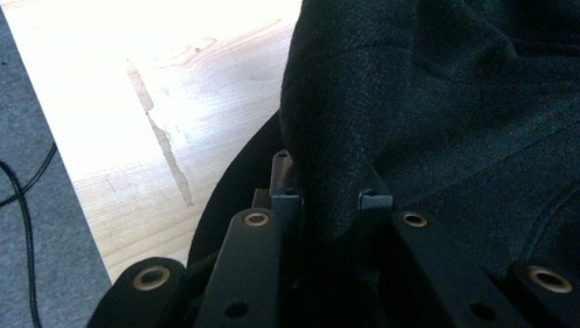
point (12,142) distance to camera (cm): 81
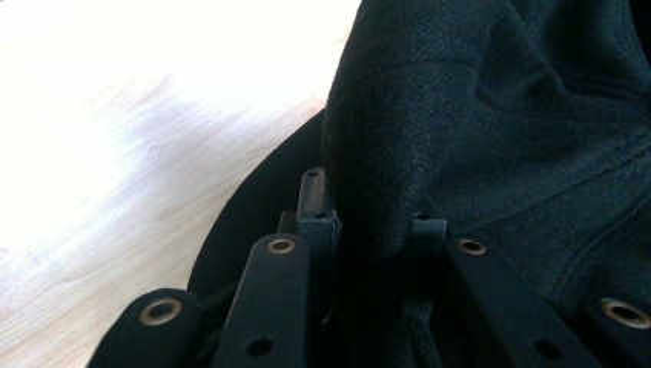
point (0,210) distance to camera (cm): 29
